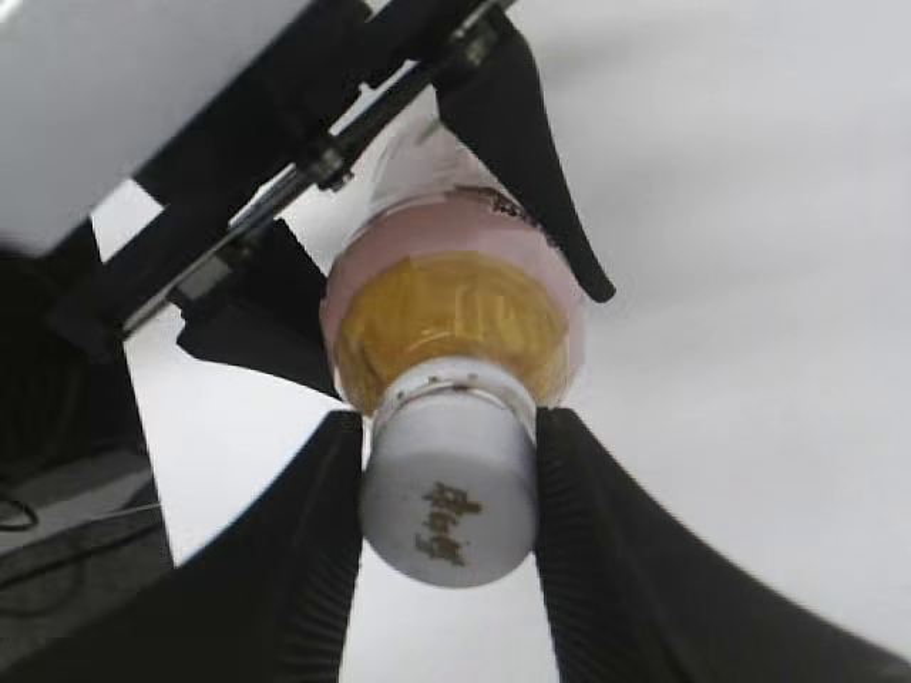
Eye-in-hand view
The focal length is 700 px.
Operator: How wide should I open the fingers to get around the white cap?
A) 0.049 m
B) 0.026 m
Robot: B)
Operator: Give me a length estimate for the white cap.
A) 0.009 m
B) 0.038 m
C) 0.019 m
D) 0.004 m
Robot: B)
